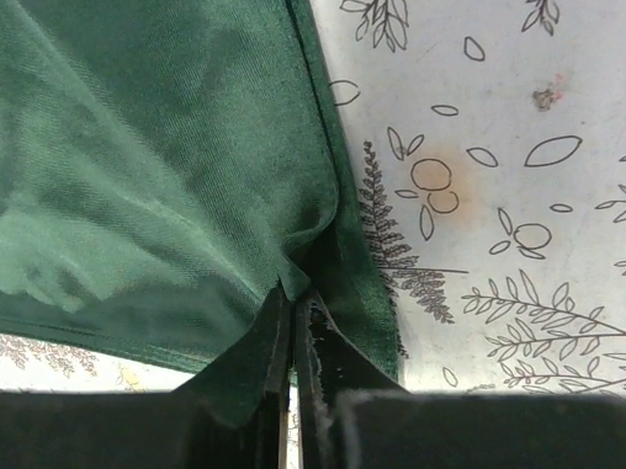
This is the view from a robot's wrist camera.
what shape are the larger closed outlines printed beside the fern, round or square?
round
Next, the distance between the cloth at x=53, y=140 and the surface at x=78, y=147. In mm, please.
Looks like 12 mm.
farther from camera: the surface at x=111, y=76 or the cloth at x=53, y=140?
The cloth at x=53, y=140, it's more distant.
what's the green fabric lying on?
a white surface with a leaf print
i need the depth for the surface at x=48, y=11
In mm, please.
Depth: 145 mm.
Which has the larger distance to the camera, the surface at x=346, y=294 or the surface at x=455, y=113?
The surface at x=346, y=294 is further away.
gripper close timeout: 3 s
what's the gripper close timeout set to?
The gripper close timeout is 3 s.
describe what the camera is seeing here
A dark gripper is at a folded green cloth lying on a white surface printed with leaves, ferns and circles.
